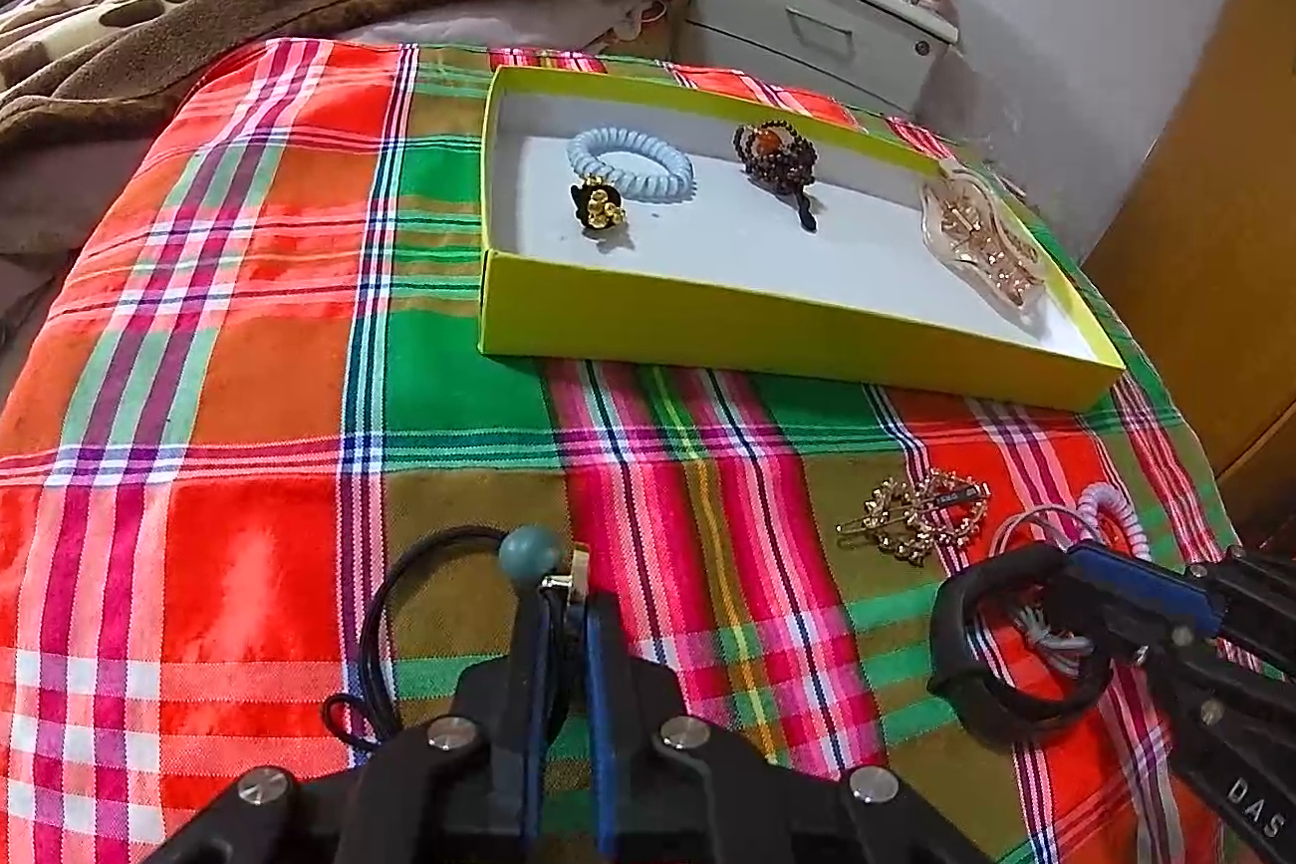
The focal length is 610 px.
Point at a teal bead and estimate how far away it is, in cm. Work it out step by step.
Position in the image: (531, 553)
Opposite edges: (503, 572), (555, 536)
Apparent size = √((555 - 503)² + (572 - 536)²) = 63 px
True size ≈ 1.3 cm
Depth = focal length × true size / apparent size = 610 × 1.3 / 63 = 12.6 cm
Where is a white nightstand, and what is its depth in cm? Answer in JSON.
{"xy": [774, 14], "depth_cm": 69.5}
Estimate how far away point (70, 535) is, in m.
0.113
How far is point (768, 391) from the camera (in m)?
0.181
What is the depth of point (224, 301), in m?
0.165
